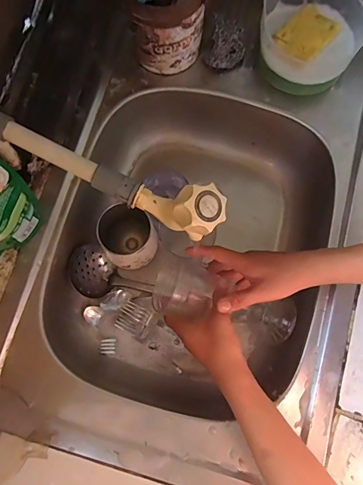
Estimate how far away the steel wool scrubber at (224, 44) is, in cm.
55.3
